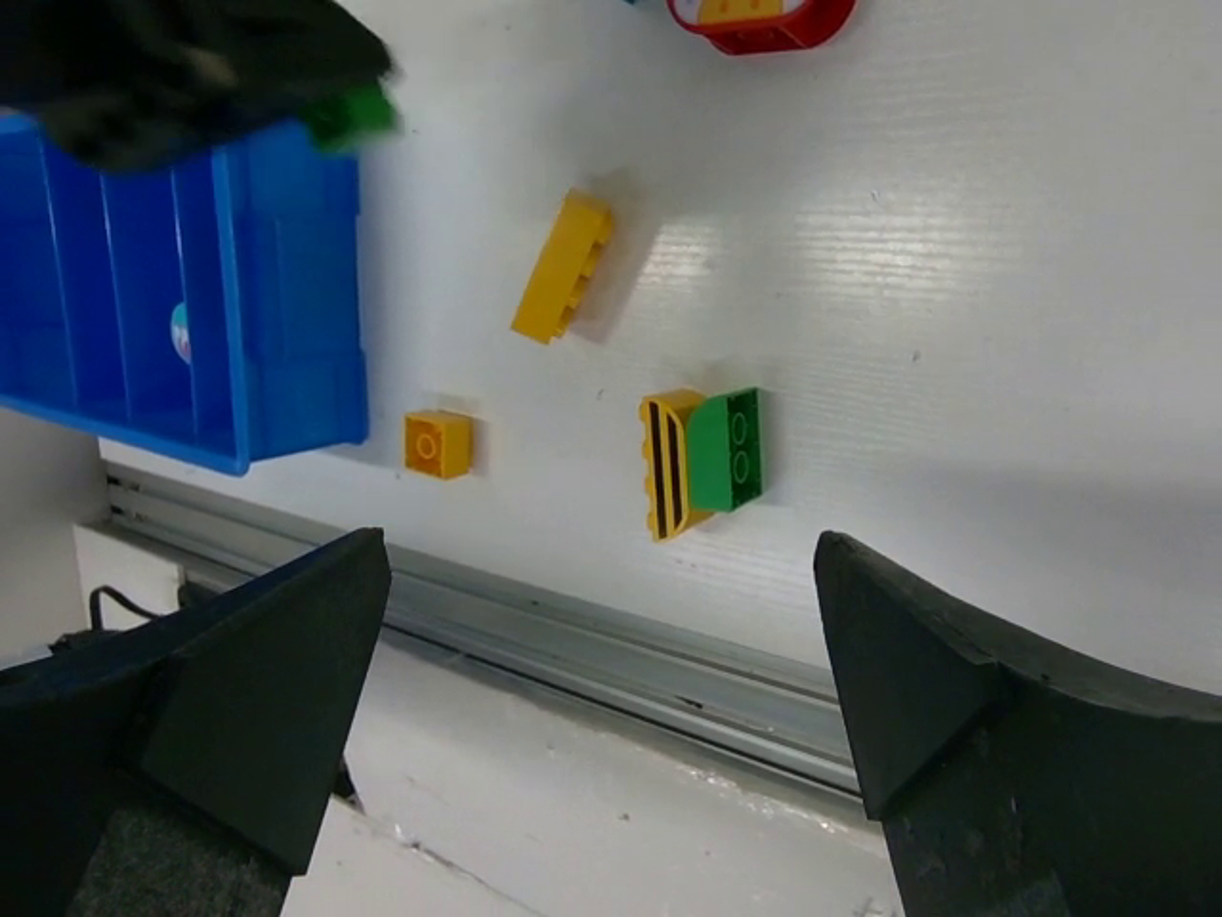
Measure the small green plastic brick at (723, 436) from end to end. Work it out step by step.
True size ≈ 4.6 cm
Endpoints: (721, 395), (727, 510)
Apparent size = √((727 - 721)² + (510 - 395)²) = 115 px
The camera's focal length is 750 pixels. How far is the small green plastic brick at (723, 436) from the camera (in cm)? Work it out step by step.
Depth = focal length · true size / apparent size = 750 · 4.6 / 115 = 30.0 cm
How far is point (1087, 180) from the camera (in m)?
0.241
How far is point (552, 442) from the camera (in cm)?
38.3
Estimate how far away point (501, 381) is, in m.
0.395
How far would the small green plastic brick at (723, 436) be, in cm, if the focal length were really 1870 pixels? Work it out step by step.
Depth = focal length · true size / apparent size = 1870 · 4.6 / 115 = 74.8 cm
